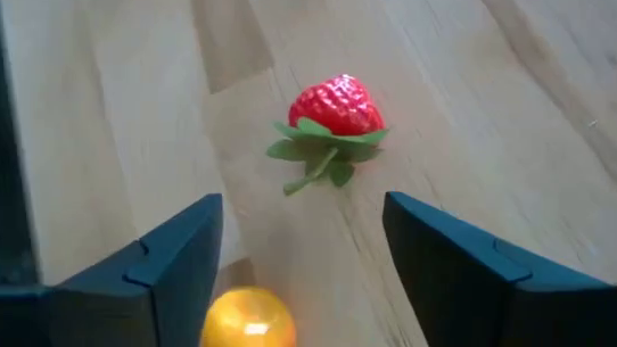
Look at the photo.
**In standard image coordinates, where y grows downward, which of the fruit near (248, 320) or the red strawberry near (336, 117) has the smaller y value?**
The red strawberry

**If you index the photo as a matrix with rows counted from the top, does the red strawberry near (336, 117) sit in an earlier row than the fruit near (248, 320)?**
Yes

